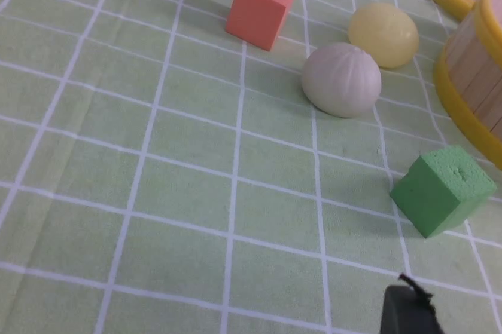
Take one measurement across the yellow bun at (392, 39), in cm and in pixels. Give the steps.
Real size ≈ 5.4 cm
Opposite edges: (356, 11), (413, 56)
Size in pixels = √((413 − 356)² + (56 − 11)²) = 73 px
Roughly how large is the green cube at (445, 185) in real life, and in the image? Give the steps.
Real size ≈ 4.8 cm
Opposite edges: (408, 218), (474, 160)
Size in pixels = √((474 − 408)² + (218 − 160)²) = 88 px
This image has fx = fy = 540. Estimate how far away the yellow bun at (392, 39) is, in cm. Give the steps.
Depth = focal length × real size / size in pixels = 540 × 5.4 / 73 = 39.9 cm
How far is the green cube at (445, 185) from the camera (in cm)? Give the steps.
Depth = focal length × real size / size in pixels = 540 × 4.8 / 88 = 29.5 cm
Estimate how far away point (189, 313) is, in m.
0.22
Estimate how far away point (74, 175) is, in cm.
24.7
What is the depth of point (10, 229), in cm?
21.8
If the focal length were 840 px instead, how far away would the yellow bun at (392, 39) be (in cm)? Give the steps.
Depth = focal length × real size / size in pixels = 840 × 5.4 / 73 = 62.1 cm
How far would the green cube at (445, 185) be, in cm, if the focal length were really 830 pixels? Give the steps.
Depth = focal length × real size / size in pixels = 830 × 4.8 / 88 = 45.3 cm
